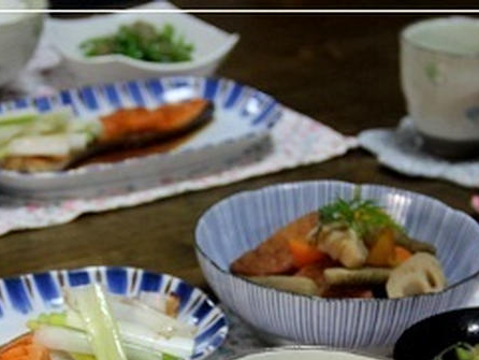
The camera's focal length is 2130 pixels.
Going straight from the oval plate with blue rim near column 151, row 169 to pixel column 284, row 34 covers 0.4 metres.
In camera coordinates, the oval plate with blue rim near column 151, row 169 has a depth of 1.3 metres.
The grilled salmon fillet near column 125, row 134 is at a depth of 1.4 metres.
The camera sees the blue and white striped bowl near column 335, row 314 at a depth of 1.1 metres.
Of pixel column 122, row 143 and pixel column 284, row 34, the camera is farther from pixel column 284, row 34.
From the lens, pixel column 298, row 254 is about 1.1 metres away.
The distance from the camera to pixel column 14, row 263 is 1.2 metres.
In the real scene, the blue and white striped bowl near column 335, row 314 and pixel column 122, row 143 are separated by 0.3 metres, point to point.
